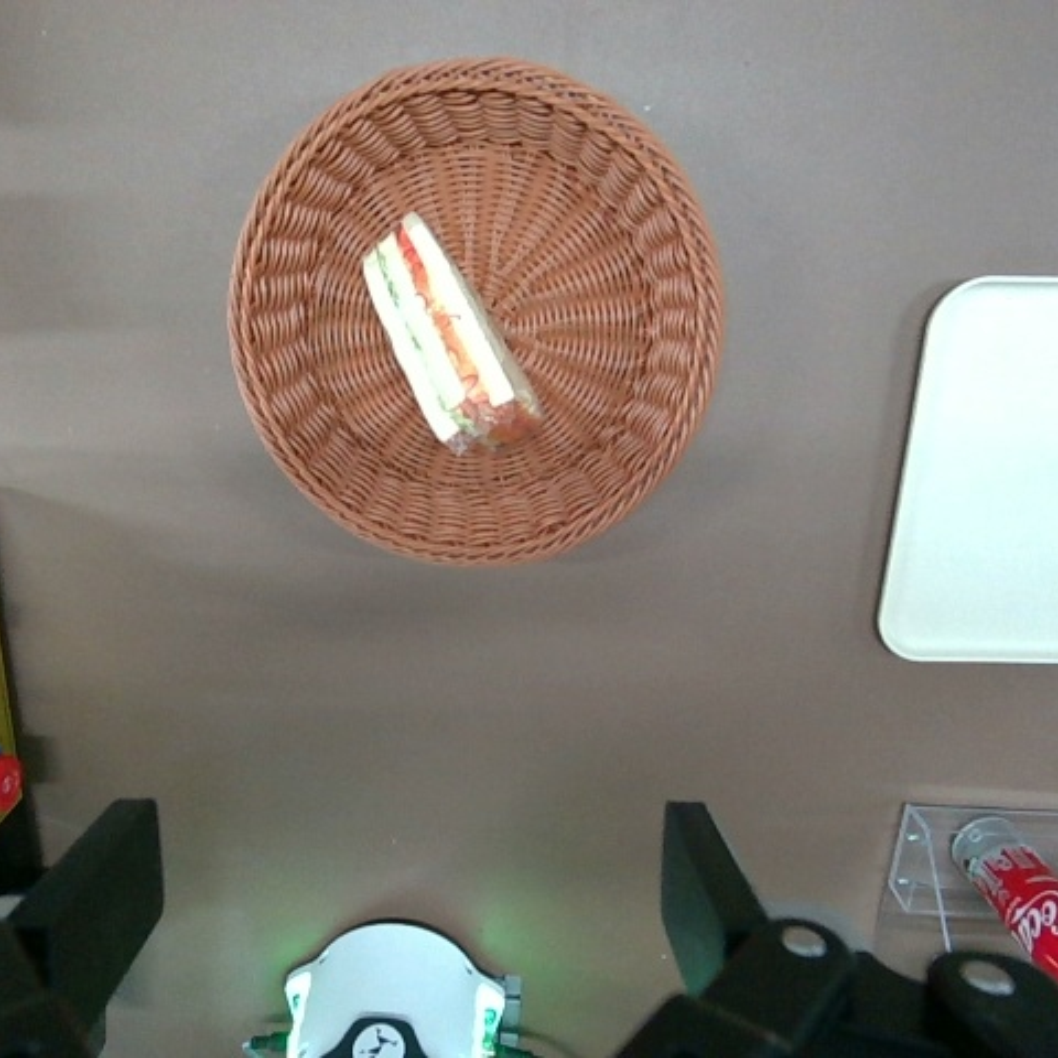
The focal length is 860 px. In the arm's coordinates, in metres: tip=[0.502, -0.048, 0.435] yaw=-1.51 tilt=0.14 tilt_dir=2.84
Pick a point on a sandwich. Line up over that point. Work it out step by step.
Sandwich: pixel (468, 384)
Spot straight below the gripper: (493, 427)
Offset right in the image ≈ -0.008 m
Offset up in the image ≈ 0.043 m
Image right, in the arm's axes = (cos(yaw), sin(yaw)) = (cos(-1.51), sin(-1.51)) = (0.061, -0.998)
Image up, in the arm's axes = (-sin(yaw), cos(yaw)) = (0.998, 0.061)
Move = offset right × image right + offset up × image up = -0.008 × (0.061, -0.998) + 0.043 × (0.998, 0.061) = (0.042, 0.011) m
New position = tip + move = (0.502, -0.048) + (0.042, 0.011) = (0.544, -0.037) m
Distance to move = √(0.042² + 0.011²) = 0.043 m
Lined up to begin with (within 0.02 m)? 0.043 ≥ 0.02, so no
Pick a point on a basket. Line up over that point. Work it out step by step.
Basket: pixel (567, 214)
Spot straight below the gripper: (493, 427)
Offset right in the image ≈ 0.047 m
Offset up in the image ≈ 0.133 m
Image right, in the arm's axes = (cos(yaw), sin(yaw)) = (cos(-1.51), sin(-1.51)) = (0.061, -0.998)
Image up, in the arm's axes = (-sin(yaw), cos(yaw)) = (0.998, 0.061)
Move = offset right × image right + offset up × image up = 0.047 × (0.061, -0.998) + 0.133 × (0.998, 0.061) = (0.136, -0.039) m
New position = tip + move = (0.502, -0.048) + (0.136, -0.039) = (0.638, -0.087) m
Distance to move = √(0.136² + (-0.039)²) = 0.141 m
Lined up to begin with (within 0.02 m)? 0.141 ≥ 0.02, so no
